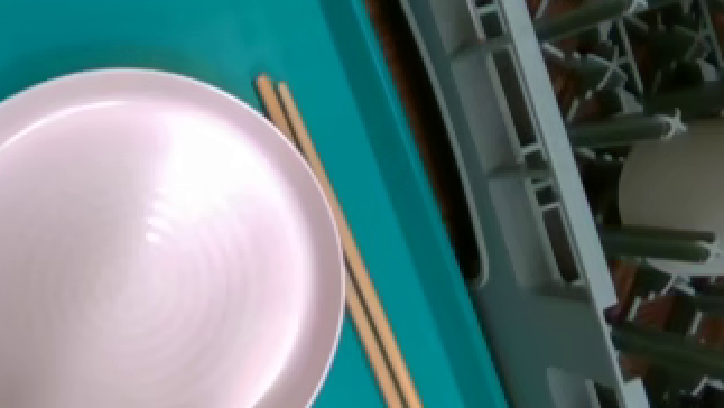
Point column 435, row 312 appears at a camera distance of 0.363 meters.
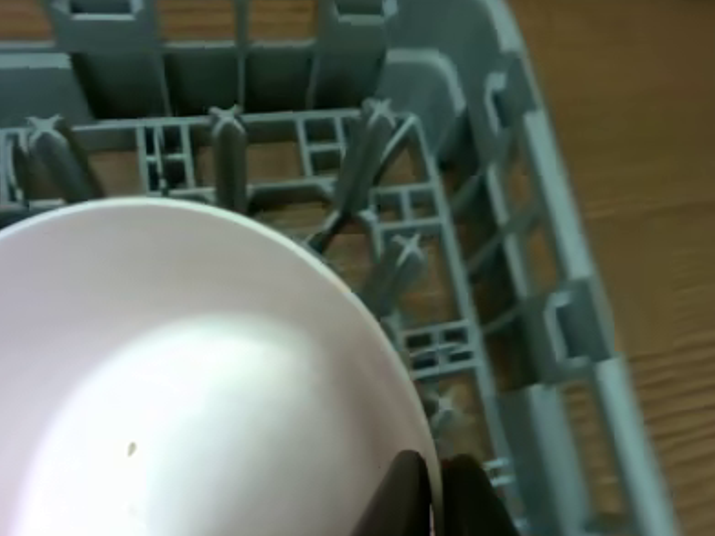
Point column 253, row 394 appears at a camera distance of 0.137 meters.
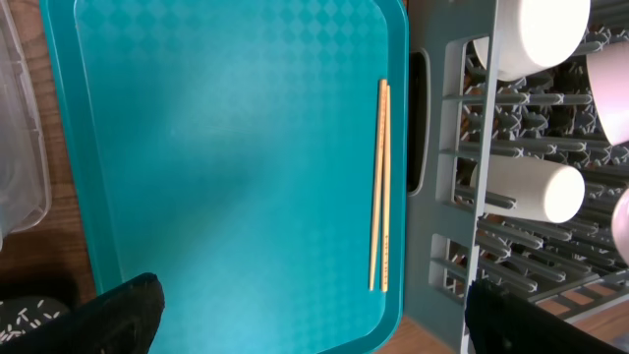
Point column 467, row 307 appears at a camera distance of 0.096 meters.
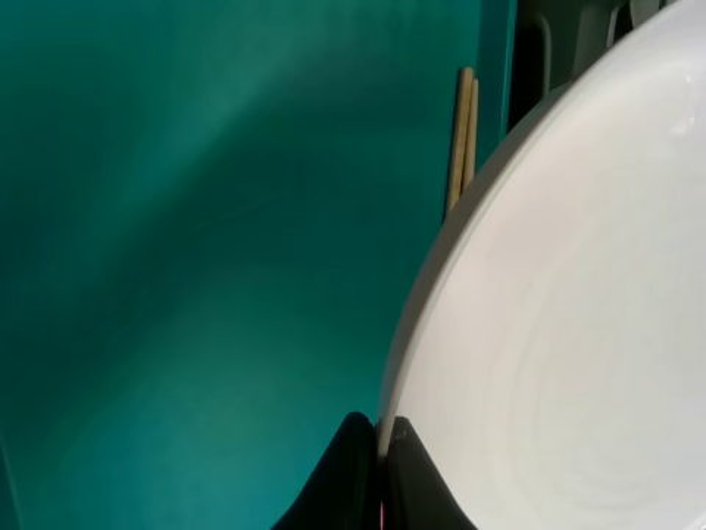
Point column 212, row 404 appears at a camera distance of 0.284 meters.
